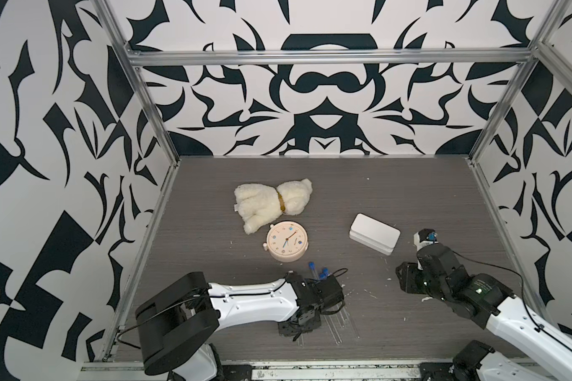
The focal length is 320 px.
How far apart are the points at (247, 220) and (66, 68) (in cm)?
59.1
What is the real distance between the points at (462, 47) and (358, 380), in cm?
96.1
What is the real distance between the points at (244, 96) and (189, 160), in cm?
36.4
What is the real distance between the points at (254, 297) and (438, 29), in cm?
86.8
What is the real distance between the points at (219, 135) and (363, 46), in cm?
59.8
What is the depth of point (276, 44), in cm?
93.6
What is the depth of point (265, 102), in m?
1.09
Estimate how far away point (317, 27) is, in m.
0.90
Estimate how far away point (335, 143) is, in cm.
122.6
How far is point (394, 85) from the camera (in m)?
1.04
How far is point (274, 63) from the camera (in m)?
0.98
